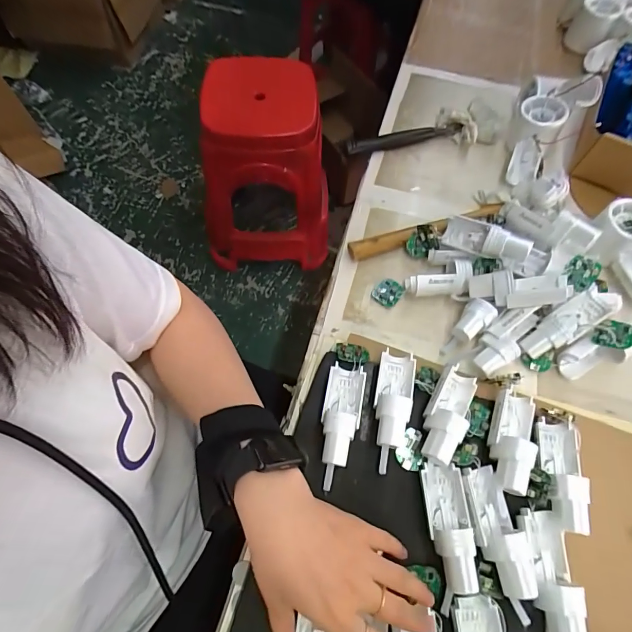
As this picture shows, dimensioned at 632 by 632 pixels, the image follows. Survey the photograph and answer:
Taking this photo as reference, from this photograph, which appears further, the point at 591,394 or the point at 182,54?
the point at 182,54

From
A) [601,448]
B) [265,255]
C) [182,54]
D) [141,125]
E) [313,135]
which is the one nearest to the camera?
[601,448]

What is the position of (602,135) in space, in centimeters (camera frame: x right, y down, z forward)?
(34.0, -21.4, 45.9)

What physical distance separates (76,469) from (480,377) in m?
0.35

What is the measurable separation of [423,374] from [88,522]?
0.986ft

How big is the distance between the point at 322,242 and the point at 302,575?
103.4 centimetres

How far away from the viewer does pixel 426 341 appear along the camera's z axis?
0.42 meters

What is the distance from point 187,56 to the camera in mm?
1685

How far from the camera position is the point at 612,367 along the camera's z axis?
0.41 m

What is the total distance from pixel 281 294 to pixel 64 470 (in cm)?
103.5

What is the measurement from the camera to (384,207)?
1.620 ft

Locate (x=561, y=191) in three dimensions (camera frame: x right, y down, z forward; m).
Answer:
(0.280, -0.142, 0.441)

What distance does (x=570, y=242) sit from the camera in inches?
16.67

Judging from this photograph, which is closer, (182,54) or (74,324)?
(74,324)

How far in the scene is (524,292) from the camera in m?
0.39

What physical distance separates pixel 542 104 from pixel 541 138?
0.05 metres

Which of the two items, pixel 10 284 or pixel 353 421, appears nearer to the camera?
pixel 10 284

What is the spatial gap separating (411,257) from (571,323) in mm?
180

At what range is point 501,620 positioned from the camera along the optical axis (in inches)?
11.48

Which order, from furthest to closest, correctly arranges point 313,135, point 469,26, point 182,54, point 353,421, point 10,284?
point 182,54 > point 313,135 > point 469,26 > point 353,421 > point 10,284

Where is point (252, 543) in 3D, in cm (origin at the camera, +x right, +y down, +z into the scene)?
(-4.4, 15.9, 27.1)

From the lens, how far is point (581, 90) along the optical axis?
475 millimetres

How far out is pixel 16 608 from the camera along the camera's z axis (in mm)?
204
